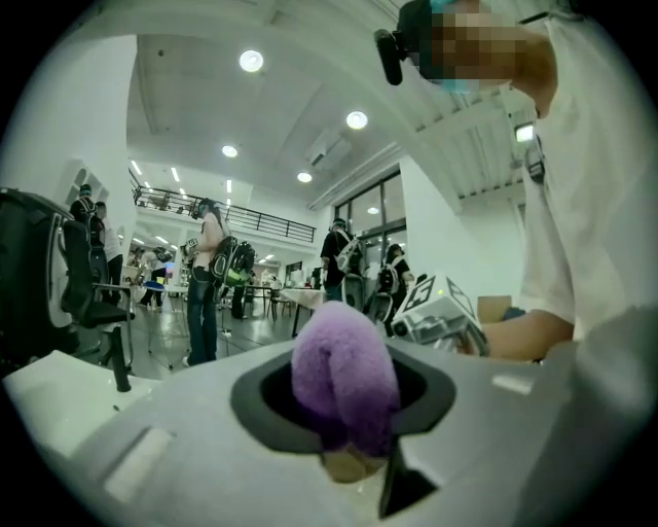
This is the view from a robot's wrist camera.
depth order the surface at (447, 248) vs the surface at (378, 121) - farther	The surface at (447, 248)
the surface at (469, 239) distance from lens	2.38 m
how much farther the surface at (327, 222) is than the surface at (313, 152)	2.02 m
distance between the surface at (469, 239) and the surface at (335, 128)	4.72 m
